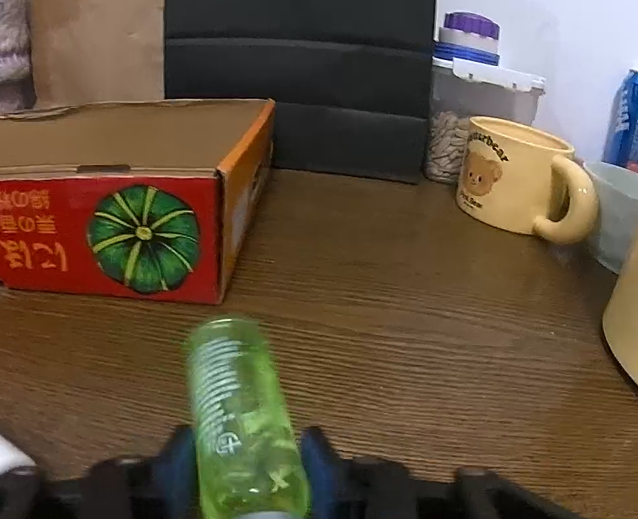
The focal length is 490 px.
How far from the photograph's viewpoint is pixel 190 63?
17.12 inches

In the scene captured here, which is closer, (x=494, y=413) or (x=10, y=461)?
(x=10, y=461)

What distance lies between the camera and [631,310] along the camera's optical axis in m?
0.227

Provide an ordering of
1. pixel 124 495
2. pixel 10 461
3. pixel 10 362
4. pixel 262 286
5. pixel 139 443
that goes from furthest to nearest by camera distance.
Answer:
pixel 262 286 > pixel 10 362 > pixel 139 443 > pixel 10 461 > pixel 124 495

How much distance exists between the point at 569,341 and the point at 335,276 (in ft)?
0.473

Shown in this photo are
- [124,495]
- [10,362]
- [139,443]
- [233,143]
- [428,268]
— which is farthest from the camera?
[233,143]

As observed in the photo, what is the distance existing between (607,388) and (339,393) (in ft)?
0.475

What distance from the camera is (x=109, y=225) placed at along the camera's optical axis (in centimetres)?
22.1

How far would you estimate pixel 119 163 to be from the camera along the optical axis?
0.437 m

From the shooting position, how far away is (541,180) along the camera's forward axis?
0.357 meters

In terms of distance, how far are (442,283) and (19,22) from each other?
573 mm

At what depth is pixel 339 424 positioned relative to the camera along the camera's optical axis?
7.16 inches

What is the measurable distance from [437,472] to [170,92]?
1.383 ft

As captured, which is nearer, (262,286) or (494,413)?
(494,413)

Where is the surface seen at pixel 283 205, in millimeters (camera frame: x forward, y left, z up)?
(379, 27, 42)

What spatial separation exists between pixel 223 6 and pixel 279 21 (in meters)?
0.056

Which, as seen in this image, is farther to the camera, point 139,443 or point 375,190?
point 375,190

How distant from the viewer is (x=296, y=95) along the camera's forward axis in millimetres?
440

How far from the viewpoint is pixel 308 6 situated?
15.79 inches

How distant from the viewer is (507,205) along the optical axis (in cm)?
37.2

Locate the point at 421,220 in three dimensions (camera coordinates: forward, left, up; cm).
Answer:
(37.8, -8.1, 3.2)

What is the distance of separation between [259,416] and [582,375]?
18.5 centimetres

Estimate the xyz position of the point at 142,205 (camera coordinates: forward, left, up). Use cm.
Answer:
(21.5, 8.1, 2.7)
